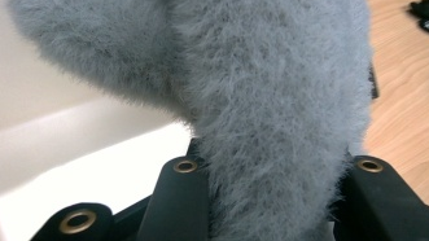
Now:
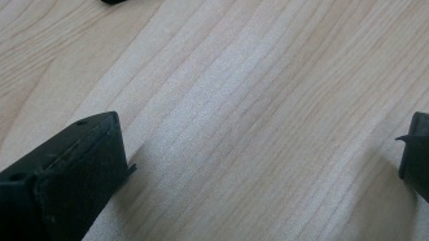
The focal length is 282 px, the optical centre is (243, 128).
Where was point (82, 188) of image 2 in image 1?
on the gripper
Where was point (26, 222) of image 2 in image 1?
on the gripper
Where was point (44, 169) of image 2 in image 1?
on the gripper
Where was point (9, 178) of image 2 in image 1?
on the gripper
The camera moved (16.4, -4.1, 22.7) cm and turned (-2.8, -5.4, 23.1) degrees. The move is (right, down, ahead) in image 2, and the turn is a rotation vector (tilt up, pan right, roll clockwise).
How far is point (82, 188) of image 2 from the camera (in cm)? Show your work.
Match in image 1: it moves with the camera, so can't triangulate
Depth: about 6.5 cm
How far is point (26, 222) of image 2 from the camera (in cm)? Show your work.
Match in image 1: it moves with the camera, so can't triangulate
Depth: about 5.3 cm
